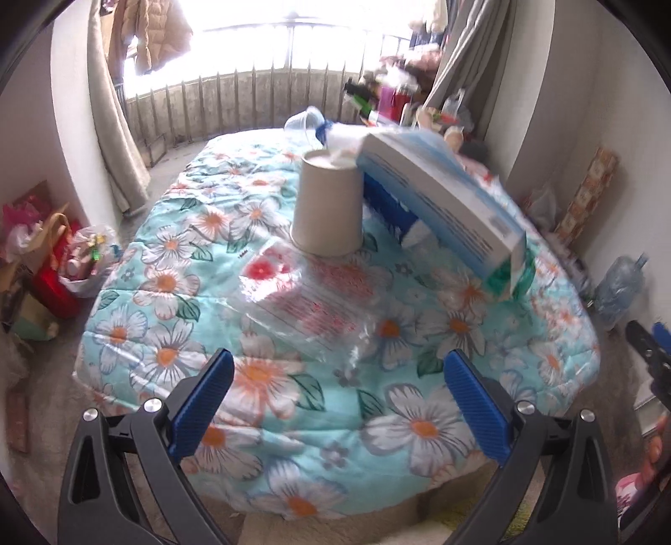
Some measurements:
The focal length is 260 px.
Hey, which is nearer the camera, the upturned paper cup @ (328, 206) or the floral quilt @ (423, 423)?
Answer: The floral quilt.
Hey, which is nearer the camera, the spot at (274, 348) or the spot at (280, 162)?
Answer: The spot at (274, 348).
Hey, which is nearer the camera, the spot at (407, 488) or the spot at (416, 81)?
Answer: The spot at (407, 488).
Hey, which is nearer the camera, the spot at (461, 340) or the spot at (426, 187)?
Answer: The spot at (426, 187).
